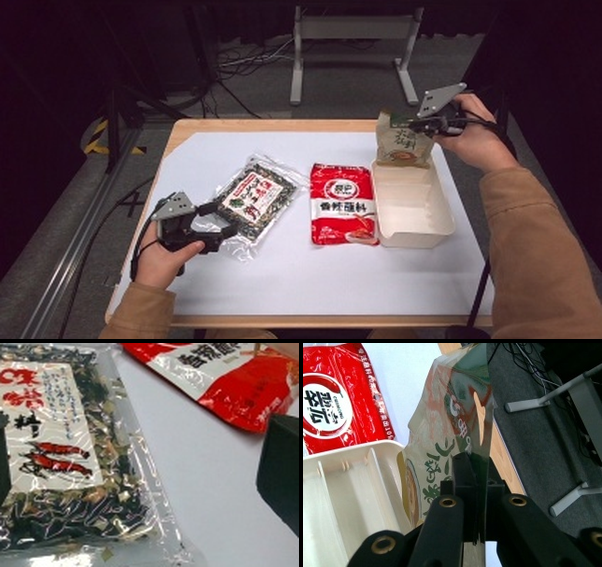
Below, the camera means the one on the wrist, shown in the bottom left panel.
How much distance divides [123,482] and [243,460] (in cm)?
10.4

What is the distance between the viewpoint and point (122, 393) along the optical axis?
0.859 ft

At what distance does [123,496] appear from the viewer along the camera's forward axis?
0.201 metres

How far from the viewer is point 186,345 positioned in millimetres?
343

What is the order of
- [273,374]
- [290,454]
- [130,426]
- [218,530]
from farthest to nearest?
[273,374], [130,426], [218,530], [290,454]

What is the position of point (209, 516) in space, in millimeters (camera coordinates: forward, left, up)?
(221, -37, -39)

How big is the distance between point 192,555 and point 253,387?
0.168 meters

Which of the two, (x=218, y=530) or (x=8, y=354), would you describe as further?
(x=8, y=354)

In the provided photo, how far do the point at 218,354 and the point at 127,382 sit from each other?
10.5 centimetres

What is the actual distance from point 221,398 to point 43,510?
182 mm

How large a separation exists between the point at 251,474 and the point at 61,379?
0.519 ft

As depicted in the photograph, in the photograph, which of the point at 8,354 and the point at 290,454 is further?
the point at 8,354

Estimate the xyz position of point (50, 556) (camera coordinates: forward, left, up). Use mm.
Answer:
(165, 50, -51)

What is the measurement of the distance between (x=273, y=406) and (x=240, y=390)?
30 millimetres

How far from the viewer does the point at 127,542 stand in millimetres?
185

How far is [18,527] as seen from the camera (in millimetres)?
168

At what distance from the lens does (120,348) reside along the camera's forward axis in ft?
1.033

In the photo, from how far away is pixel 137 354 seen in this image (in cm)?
31.1

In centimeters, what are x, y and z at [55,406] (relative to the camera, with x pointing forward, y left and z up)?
(23.0, 6.6, 3.4)

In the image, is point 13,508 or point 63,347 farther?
point 63,347

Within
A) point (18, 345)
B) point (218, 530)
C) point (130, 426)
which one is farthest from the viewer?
point (18, 345)

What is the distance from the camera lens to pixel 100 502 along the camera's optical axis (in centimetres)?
19.2

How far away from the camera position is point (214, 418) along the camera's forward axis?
0.945 ft
